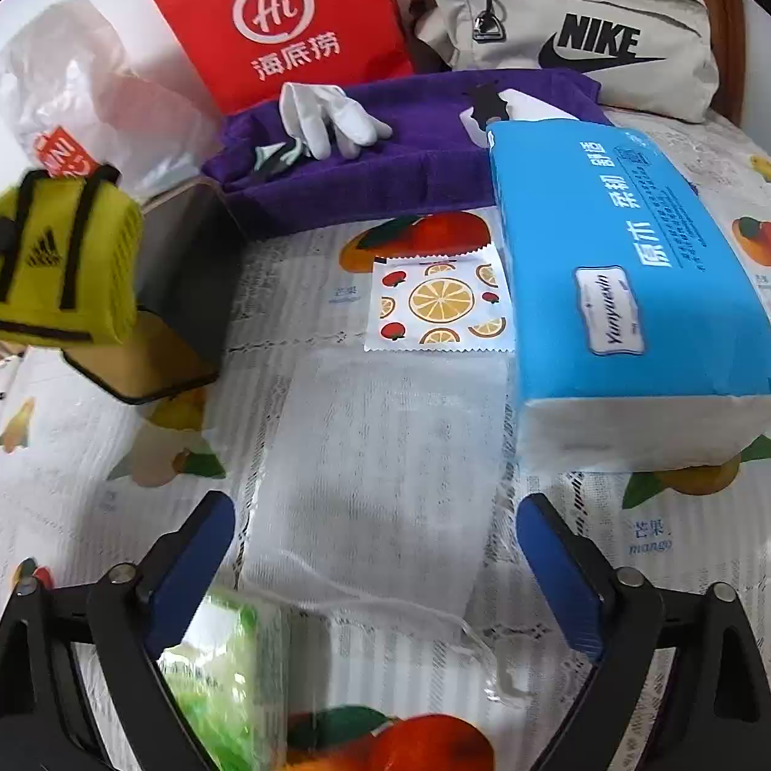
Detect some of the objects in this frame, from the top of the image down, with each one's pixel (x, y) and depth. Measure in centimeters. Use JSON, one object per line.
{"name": "white glove", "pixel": [307, 110], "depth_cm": 22.0}
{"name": "purple cloth bin", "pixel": [430, 163], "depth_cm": 17.8}

